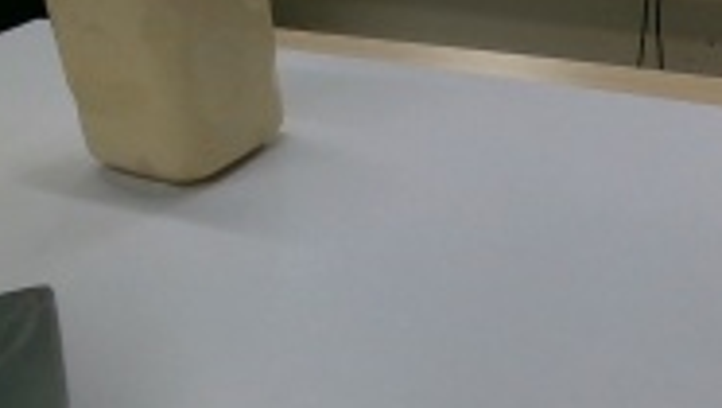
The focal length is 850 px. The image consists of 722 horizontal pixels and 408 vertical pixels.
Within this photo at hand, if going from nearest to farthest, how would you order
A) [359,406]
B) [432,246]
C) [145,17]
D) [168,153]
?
[359,406]
[432,246]
[145,17]
[168,153]

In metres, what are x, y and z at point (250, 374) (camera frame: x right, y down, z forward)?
(-0.036, 0.056, 0.272)

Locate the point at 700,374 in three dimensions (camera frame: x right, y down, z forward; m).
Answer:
(0.104, 0.052, 0.250)

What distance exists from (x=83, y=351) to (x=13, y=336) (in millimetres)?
228

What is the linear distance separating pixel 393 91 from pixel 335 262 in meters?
0.18

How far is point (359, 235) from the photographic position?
13.63 inches

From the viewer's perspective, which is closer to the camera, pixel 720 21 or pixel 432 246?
pixel 432 246

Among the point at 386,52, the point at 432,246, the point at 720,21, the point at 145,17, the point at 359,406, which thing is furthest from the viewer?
the point at 720,21

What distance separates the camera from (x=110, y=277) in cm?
33.6

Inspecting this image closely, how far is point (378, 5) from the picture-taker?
1.73 meters

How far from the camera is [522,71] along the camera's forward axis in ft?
1.82

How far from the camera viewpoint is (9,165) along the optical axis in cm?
44.5

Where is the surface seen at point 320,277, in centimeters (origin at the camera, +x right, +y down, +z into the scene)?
(-1.5, 2.8, 32.1)

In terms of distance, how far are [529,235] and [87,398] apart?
0.17m

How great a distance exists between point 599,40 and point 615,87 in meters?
1.08

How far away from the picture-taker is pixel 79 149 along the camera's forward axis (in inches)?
18.05

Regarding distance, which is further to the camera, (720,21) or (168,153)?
(720,21)

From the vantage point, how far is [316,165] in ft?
1.35

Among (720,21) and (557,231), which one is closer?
(557,231)

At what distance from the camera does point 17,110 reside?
0.52 meters

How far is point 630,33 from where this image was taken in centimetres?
149.6

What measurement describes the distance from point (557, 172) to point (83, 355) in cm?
21.6

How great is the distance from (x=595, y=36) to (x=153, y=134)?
1.28m
